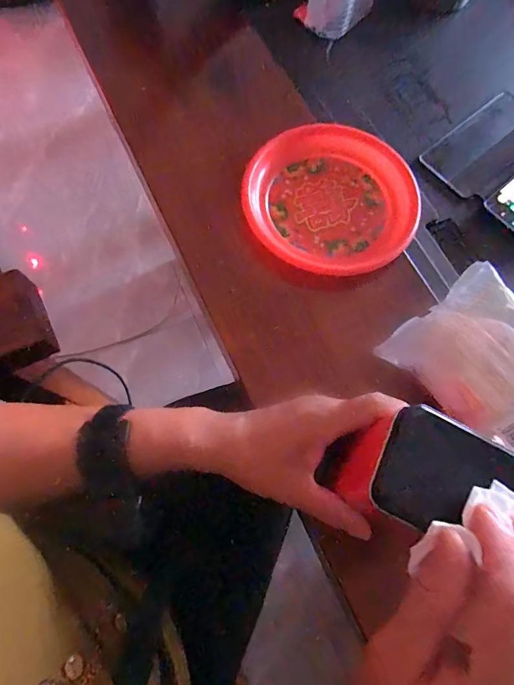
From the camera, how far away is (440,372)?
0.313m

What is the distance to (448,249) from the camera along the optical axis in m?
0.429

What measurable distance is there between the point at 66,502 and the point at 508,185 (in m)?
0.517

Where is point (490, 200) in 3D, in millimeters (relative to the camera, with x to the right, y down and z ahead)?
(250, -152, 432)

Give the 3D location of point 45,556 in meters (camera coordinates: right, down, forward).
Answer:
(-0.144, 0.146, 0.274)

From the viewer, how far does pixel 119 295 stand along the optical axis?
1208mm

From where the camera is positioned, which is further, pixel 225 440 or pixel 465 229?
pixel 465 229

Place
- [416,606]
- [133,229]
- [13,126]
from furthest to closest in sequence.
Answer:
[13,126], [133,229], [416,606]

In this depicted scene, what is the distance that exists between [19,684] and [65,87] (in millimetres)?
1968

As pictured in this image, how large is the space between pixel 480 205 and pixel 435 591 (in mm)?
399

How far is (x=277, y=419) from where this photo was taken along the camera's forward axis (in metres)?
0.282

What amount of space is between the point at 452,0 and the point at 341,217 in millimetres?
393

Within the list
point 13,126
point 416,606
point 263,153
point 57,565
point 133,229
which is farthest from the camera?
point 13,126

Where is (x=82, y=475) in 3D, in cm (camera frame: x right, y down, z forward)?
(-12.5, 9.6, 28.9)

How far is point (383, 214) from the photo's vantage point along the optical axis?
0.408 metres

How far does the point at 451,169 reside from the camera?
0.453m

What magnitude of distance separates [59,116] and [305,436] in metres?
1.928

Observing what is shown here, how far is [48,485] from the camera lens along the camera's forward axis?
28.0 cm

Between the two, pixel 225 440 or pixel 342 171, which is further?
pixel 342 171

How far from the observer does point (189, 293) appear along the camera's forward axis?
110.5 centimetres

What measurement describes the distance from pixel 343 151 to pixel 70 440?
0.377 m

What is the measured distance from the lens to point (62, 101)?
1.655 meters

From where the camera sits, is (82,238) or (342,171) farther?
(82,238)
